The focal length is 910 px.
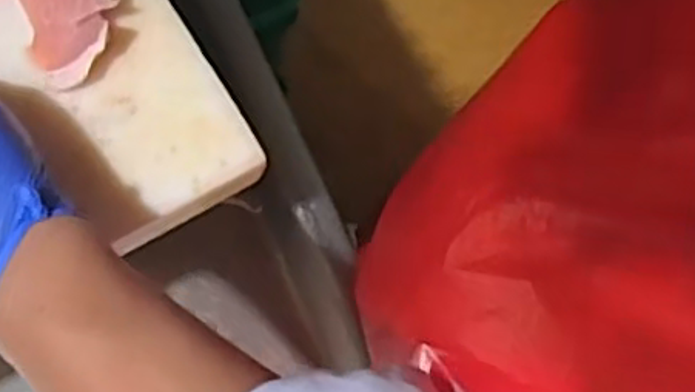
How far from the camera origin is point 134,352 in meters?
0.293

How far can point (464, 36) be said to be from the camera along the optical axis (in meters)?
1.621

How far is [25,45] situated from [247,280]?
0.719 feet

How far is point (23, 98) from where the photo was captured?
0.402 m

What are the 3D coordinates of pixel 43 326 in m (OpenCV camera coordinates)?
(-0.103, 0.044, 0.305)

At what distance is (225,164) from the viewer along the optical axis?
400 millimetres

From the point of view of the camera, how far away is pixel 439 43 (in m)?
1.611

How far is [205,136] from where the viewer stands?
40.3 centimetres

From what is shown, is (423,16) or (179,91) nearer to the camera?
(179,91)

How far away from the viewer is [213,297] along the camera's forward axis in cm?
56.3

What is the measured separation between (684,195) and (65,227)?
202 millimetres

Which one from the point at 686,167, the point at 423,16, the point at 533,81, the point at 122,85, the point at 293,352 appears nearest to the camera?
the point at 686,167

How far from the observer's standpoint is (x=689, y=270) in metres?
0.235

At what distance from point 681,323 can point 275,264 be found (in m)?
0.367

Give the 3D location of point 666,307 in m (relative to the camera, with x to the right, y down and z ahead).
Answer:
(0.080, 0.028, 0.234)

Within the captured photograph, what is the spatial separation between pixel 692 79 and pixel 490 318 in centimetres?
9.4

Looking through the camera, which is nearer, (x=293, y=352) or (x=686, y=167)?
(x=686, y=167)

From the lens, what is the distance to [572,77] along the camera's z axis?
331mm

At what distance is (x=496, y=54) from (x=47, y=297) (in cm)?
139.3

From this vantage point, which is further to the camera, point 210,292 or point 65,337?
point 210,292

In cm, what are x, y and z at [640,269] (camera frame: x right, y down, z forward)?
(7.8, 1.9, 24.8)

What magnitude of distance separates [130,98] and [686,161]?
0.245m

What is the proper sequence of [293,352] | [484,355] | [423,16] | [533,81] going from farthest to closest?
1. [423,16]
2. [293,352]
3. [533,81]
4. [484,355]
